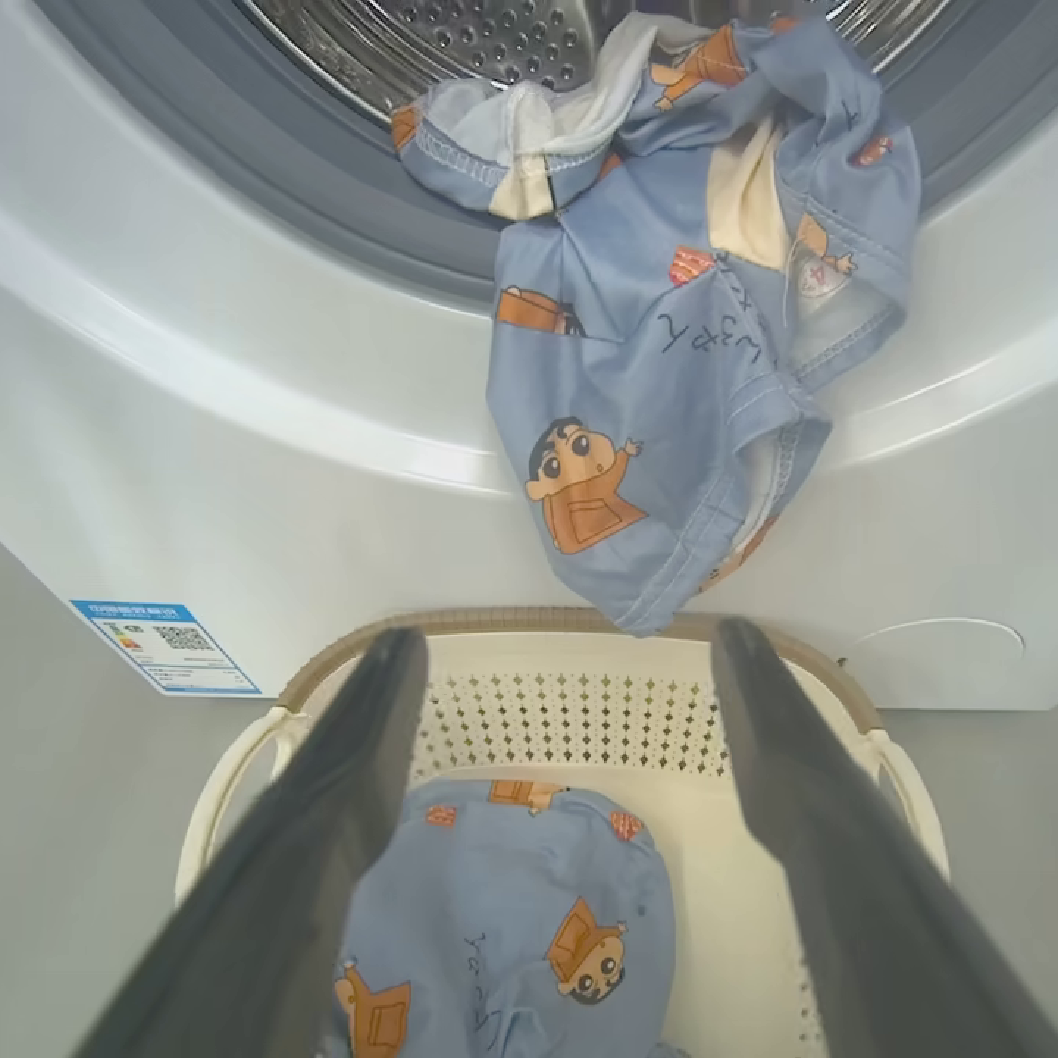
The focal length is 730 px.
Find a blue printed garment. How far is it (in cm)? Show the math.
Pixel: (704, 178)
Opposite edges: (490, 379), (916, 223)
Apparent span = √((916 − 490)² + (379 − 223)²) = 454 px
Physical span ≈ 13.6 cm
Depth = focal length × physical span / apparent span = 730 × 13.6 / 454 = 21.9 cm
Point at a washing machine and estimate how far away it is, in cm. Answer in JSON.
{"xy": [162, 284], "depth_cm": 24.6}
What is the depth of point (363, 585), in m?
0.354
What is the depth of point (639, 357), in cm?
22.4
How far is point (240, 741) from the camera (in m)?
0.326
